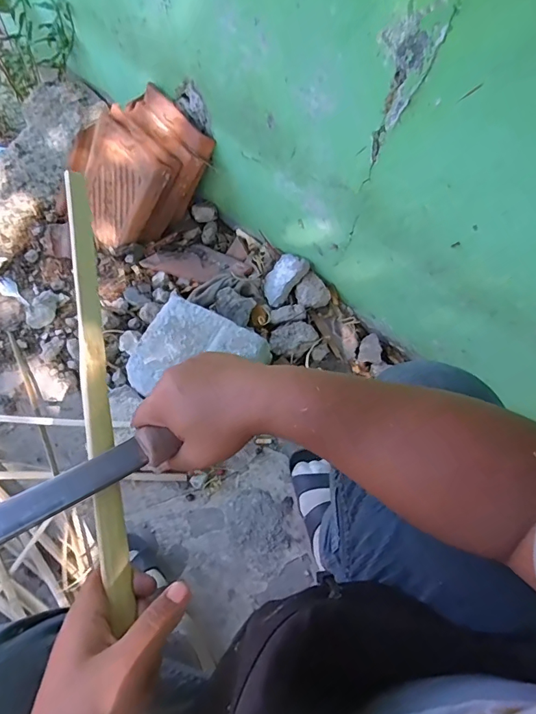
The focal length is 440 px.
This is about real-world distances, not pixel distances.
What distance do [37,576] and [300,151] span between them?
31.63 inches

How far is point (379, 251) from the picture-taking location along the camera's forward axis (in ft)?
2.403

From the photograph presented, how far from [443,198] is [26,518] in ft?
1.910

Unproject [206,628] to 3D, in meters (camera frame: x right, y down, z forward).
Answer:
(-0.096, 0.421, 0.683)

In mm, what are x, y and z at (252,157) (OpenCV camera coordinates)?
(-29, -362, 797)

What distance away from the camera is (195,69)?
0.758 metres

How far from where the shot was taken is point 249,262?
3.075 feet

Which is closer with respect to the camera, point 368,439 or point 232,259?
point 368,439

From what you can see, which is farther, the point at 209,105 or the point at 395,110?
the point at 209,105

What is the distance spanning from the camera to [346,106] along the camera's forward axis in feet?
1.941

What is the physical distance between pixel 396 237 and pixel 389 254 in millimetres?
41

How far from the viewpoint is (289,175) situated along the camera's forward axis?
759 mm

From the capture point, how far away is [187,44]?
2.386ft

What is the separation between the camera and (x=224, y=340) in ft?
2.641

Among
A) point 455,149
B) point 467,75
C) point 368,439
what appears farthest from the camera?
point 455,149

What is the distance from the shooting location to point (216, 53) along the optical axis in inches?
27.44

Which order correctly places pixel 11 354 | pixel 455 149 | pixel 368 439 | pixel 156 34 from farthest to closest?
pixel 11 354, pixel 156 34, pixel 455 149, pixel 368 439

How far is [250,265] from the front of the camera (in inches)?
36.82

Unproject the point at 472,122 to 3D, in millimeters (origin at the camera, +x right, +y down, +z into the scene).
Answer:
(229, -263, 493)

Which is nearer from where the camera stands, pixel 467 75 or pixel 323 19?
pixel 467 75

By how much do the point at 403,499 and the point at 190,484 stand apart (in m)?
0.536

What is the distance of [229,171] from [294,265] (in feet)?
0.751

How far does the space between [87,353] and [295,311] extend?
53.4cm
